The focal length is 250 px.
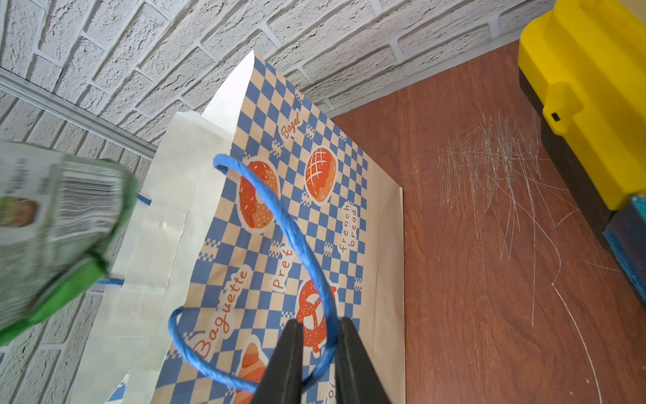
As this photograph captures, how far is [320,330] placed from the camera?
21.2 centimetres

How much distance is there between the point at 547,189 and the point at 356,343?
1.030ft

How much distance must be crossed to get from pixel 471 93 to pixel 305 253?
388 mm

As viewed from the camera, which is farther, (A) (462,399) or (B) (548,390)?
(A) (462,399)

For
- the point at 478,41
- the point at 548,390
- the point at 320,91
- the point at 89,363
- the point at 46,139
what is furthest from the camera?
the point at 46,139

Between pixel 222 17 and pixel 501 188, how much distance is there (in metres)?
0.484

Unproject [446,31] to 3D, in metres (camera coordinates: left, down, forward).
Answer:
(-0.198, -0.255, 0.391)

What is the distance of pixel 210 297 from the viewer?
15.2 cm

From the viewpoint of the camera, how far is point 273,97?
0.206 meters

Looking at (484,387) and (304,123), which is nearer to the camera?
(304,123)

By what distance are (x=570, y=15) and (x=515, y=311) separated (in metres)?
0.244

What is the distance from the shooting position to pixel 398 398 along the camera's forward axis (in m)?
0.283

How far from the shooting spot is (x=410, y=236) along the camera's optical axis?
0.353 m

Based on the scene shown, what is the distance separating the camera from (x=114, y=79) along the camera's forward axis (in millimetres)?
562

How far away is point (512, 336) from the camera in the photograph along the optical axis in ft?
0.847

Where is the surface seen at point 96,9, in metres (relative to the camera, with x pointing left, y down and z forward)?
(0.389, -0.308, 0.416)

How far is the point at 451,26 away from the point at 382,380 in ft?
1.529

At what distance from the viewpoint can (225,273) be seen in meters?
0.160

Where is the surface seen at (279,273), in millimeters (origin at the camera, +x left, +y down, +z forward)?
(33, 50, 192)

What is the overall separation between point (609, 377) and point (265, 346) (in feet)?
0.933

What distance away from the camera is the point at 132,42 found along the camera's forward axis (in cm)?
46.8

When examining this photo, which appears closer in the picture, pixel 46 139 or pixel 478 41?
pixel 478 41

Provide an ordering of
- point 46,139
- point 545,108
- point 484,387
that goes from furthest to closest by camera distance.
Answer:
point 46,139 → point 484,387 → point 545,108
